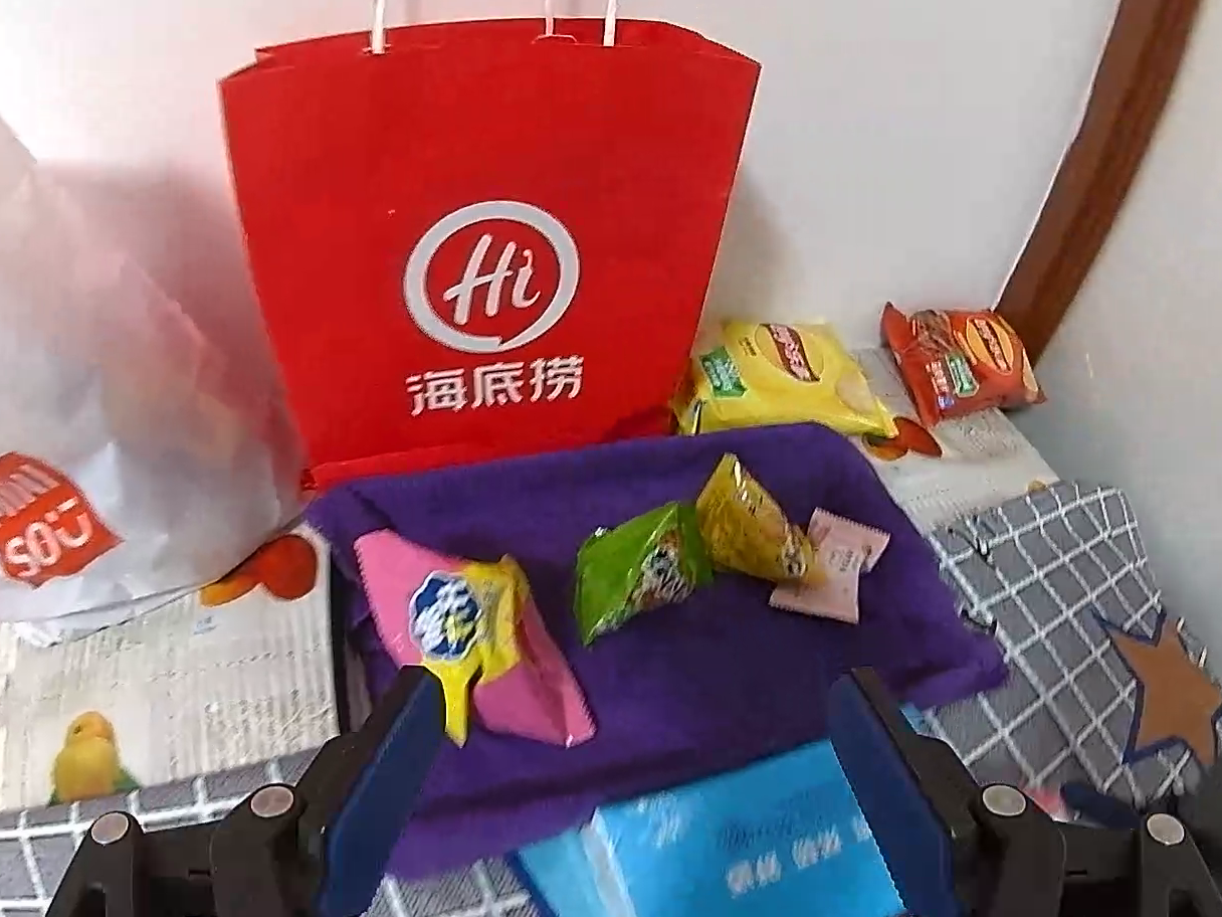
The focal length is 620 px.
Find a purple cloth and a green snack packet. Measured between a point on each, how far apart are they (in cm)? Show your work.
Purple cloth: pixel (711, 684), depth ≈ 31.2 cm
Green snack packet: pixel (650, 561), depth ≈ 30.5 cm
Difference across the image ≈ 7.3 cm
Depth difference = 31.2 - 30.5 = 0.7 cm
Total distance = √(difference across the image² + depth difference²) = √(7.3² + 0.7²) = 7.3 cm
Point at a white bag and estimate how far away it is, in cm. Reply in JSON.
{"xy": [159, 489], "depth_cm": 23.7}
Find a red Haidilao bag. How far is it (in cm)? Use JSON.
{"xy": [483, 216], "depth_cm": 24.3}
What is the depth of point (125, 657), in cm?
26.5
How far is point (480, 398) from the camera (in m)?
0.324
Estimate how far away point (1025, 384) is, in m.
0.533
